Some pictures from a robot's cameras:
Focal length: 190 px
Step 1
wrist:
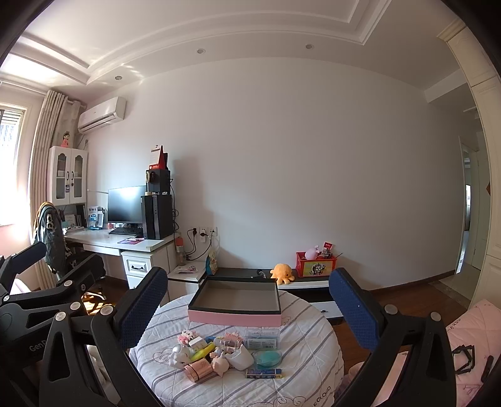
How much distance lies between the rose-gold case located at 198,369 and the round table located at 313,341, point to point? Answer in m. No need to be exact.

0.30 m

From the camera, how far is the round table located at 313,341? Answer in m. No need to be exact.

0.41 m

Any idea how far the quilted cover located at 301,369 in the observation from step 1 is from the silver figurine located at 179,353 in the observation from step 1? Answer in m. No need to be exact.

0.28 m

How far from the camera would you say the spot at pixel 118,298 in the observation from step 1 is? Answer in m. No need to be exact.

1.63 m

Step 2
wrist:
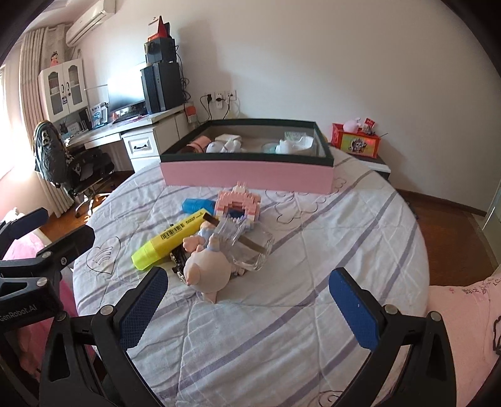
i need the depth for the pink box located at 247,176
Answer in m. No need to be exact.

0.29 m

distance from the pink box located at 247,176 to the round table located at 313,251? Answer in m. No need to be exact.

0.15 m

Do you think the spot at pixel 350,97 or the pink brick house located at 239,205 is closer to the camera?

The pink brick house located at 239,205

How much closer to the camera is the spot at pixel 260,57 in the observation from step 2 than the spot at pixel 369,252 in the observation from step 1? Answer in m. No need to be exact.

0.63 m

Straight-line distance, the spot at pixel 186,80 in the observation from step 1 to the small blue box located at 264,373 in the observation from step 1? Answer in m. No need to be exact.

2.35 m

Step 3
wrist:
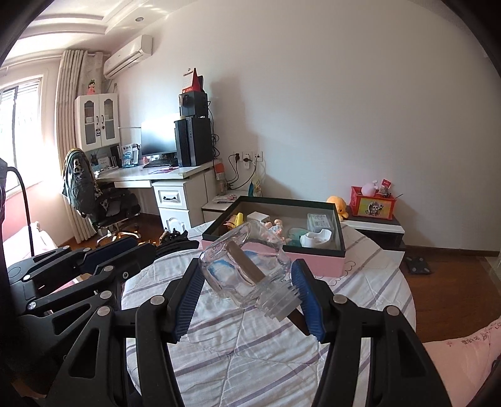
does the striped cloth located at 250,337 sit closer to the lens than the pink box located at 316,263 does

Yes

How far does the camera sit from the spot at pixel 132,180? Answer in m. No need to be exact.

1.34 m

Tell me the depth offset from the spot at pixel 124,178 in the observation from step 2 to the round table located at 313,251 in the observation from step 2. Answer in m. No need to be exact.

-1.74 m

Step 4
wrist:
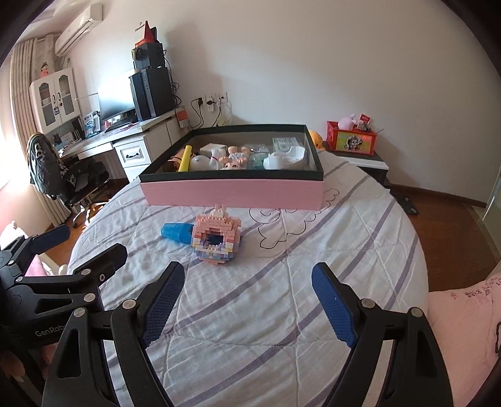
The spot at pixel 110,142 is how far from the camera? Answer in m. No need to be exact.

1.01 m

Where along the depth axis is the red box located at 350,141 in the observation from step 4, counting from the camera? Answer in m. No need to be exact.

1.07 m

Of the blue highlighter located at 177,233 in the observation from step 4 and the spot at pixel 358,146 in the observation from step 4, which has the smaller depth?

The blue highlighter located at 177,233 in the observation from step 4

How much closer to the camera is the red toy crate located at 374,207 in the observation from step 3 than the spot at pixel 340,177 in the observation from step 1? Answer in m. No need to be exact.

0.48 m

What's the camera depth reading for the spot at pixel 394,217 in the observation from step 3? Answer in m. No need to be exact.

1.14 m

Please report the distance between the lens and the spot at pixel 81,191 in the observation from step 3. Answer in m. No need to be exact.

1.16 m

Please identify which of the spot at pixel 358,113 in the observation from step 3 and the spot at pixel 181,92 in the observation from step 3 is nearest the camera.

The spot at pixel 358,113 in the observation from step 3

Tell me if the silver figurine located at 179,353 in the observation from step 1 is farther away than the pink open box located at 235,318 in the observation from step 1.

No

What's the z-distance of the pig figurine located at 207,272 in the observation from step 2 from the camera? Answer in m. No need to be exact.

0.15 m

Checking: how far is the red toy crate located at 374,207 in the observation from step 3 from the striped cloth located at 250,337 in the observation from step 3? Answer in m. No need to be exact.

1.30 m

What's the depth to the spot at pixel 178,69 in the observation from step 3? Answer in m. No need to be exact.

1.40 m

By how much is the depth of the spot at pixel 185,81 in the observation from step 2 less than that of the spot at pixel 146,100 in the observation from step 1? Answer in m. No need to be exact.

0.50 m

